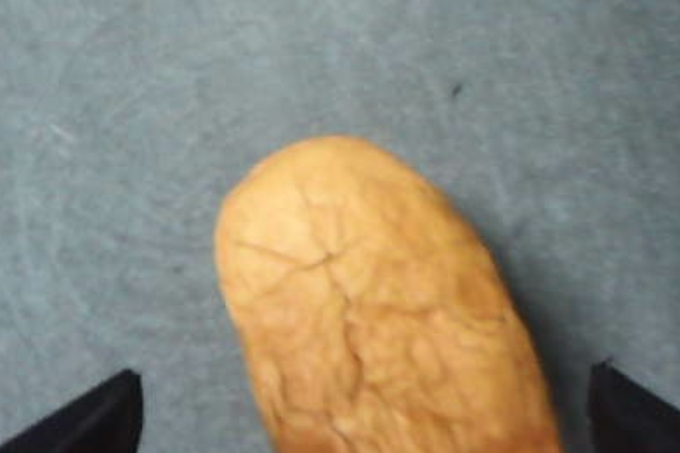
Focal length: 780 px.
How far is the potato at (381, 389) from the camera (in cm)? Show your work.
Actual size ≈ 4.8 cm
Endpoints: (268, 428), (529, 338)
Size in pixels = √((529 - 268)² + (428 - 338)²) = 276 px
Depth = focal length · actual size / size in pixels = 780 · 4.8 / 276 = 13.6 cm
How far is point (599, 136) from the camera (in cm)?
18.8
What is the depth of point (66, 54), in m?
0.204
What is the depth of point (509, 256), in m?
0.181
